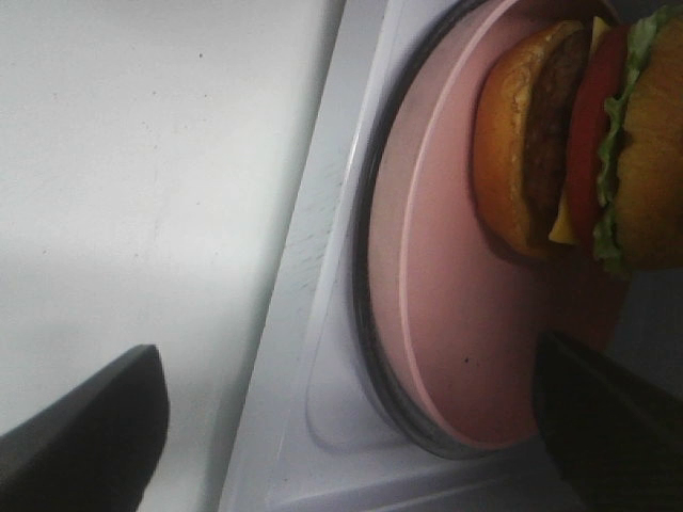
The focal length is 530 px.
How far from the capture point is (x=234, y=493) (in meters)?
0.19

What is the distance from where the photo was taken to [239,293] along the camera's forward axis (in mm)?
232

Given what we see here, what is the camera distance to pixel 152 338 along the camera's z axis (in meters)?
0.21

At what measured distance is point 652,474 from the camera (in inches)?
3.24

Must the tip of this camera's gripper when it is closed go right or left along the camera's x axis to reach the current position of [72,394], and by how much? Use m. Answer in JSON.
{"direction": "left", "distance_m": 0.044}

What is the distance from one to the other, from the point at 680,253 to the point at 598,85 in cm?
7.0

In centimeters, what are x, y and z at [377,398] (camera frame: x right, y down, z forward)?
(1.6, 7.1, 23.4)

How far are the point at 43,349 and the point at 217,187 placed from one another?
0.09m

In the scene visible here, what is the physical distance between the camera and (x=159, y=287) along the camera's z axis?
0.681 feet

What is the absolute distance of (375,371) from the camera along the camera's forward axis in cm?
22.7

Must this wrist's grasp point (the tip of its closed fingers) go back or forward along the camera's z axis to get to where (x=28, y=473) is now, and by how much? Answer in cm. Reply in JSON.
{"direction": "back", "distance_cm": 5.1}

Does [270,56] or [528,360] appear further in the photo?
[528,360]

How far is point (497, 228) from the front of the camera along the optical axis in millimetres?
245

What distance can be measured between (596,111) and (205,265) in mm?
162

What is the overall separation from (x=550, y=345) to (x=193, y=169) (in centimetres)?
15.0

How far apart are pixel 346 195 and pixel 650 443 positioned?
13.5cm

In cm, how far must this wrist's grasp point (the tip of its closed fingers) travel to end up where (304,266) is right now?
8.9

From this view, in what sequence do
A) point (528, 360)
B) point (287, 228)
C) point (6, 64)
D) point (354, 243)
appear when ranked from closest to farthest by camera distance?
point (6, 64)
point (354, 243)
point (287, 228)
point (528, 360)

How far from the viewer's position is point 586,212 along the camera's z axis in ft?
0.69

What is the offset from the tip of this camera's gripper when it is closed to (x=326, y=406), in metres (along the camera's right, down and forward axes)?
(-0.007, 0.038, 0.097)

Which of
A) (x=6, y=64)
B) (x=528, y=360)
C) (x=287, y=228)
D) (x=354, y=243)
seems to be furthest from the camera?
(x=528, y=360)

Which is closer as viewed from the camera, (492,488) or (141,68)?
(141,68)

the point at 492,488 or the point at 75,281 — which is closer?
the point at 75,281

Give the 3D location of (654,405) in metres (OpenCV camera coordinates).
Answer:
(0.054, 0.029, 0.093)

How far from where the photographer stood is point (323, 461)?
220 millimetres

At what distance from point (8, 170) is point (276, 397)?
0.384 ft

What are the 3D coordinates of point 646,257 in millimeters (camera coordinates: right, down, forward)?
(119, 9, 211)
